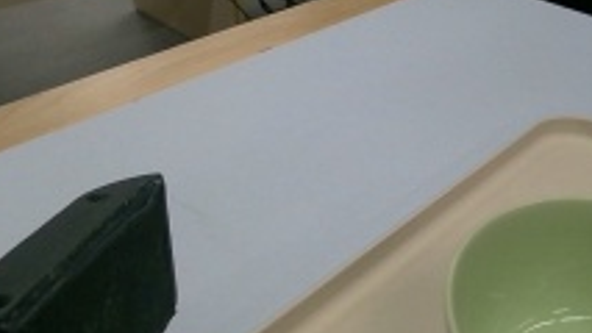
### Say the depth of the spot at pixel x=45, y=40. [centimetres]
191.3

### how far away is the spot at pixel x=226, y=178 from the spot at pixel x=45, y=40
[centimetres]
174.3

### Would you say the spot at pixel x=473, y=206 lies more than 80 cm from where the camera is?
no

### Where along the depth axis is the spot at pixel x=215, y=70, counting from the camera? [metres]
0.472

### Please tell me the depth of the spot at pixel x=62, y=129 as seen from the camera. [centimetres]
41.2

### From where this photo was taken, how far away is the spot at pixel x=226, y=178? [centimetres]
36.4

